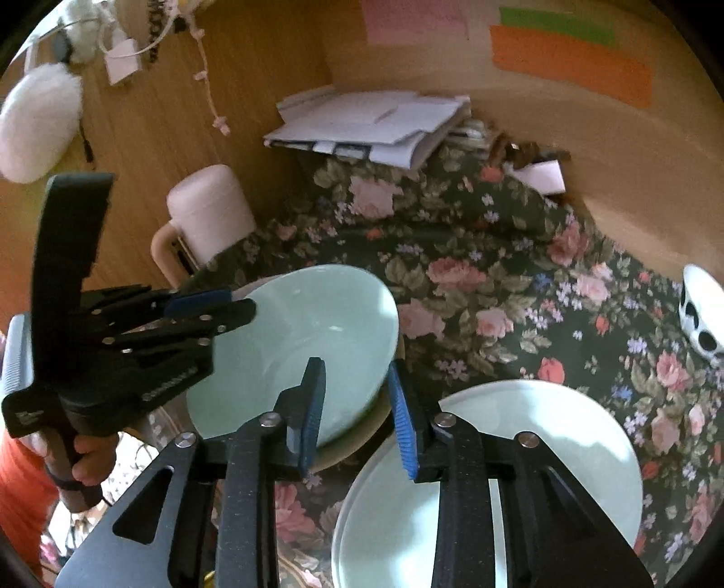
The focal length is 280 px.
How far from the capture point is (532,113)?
230 mm

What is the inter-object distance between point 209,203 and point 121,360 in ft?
0.629

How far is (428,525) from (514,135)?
40.8 centimetres

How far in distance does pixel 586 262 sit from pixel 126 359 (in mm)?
413

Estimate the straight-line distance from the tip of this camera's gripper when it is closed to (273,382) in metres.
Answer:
0.087

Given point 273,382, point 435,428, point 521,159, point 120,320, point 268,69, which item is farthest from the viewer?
point 268,69

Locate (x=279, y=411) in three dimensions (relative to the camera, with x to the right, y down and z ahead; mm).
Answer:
(-25, 38, 88)

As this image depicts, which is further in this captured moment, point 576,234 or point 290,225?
point 290,225

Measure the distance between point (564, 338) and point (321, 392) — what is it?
21.6cm

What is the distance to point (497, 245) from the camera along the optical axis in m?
0.285

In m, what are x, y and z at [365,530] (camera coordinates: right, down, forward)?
(0.006, 0.128, 0.116)

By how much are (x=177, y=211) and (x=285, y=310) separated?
0.156 m

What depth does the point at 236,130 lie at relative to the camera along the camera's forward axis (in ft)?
0.919

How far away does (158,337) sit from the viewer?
113mm

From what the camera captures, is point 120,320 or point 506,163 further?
point 506,163

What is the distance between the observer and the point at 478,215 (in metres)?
0.256

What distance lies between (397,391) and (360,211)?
0.806ft

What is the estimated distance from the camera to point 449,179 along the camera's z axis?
0.243 metres

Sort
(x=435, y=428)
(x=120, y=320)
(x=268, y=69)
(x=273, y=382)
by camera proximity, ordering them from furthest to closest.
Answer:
1. (x=268, y=69)
2. (x=273, y=382)
3. (x=120, y=320)
4. (x=435, y=428)

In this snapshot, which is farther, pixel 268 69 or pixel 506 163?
pixel 268 69

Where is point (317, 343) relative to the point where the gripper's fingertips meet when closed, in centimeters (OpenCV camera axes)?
(-2.8, -0.4, 7.5)

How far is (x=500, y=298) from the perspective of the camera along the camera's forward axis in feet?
0.780

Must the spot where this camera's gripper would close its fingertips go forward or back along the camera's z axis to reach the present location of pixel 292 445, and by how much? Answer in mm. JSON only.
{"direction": "back", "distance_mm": 56}

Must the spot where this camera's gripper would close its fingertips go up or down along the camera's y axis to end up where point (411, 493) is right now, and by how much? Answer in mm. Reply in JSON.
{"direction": "down", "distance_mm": 79}

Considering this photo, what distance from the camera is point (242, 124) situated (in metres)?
0.282

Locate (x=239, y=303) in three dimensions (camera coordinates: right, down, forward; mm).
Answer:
(-77, 2, 177)

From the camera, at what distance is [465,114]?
247 millimetres
